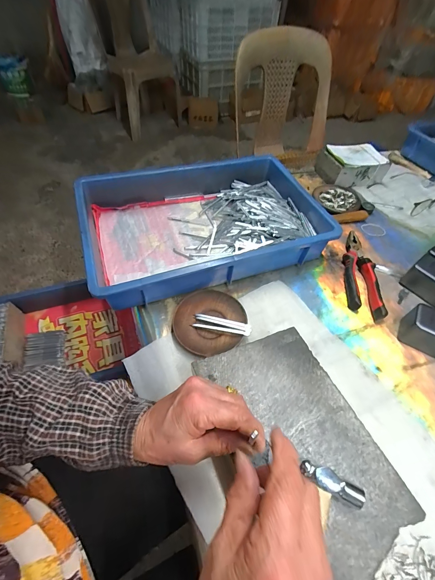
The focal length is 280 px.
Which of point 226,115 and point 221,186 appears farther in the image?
point 226,115

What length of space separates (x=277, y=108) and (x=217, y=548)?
3.832 feet

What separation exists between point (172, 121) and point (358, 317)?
1.94 m

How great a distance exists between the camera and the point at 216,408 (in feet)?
0.75

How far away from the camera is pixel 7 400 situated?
260mm

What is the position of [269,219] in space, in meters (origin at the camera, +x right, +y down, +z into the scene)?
(0.103, -0.139, 0.542)

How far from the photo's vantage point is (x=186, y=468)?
327 mm

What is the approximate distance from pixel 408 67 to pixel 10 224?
9.203 ft

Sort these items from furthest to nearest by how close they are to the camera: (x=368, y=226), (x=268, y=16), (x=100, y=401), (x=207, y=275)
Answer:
(x=268, y=16), (x=368, y=226), (x=207, y=275), (x=100, y=401)

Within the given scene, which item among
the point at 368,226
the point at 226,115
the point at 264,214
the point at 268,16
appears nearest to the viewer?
the point at 264,214

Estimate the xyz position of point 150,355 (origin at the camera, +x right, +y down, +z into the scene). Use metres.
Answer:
(-0.102, 0.100, 0.421)

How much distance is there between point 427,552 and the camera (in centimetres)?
29.5

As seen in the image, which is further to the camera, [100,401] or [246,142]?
[246,142]

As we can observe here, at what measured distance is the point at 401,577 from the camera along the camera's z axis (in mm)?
282

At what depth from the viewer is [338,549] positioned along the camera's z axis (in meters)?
0.25

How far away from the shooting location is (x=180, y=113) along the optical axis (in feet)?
5.95

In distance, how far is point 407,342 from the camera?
43.9 cm

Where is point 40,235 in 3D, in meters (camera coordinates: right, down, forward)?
(-0.846, -0.262, 1.321)

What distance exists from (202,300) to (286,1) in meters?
2.37

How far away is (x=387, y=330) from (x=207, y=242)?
35.2 cm

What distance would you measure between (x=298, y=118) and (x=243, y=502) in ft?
8.31

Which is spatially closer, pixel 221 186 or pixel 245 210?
pixel 245 210

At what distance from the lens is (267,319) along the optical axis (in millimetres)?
463
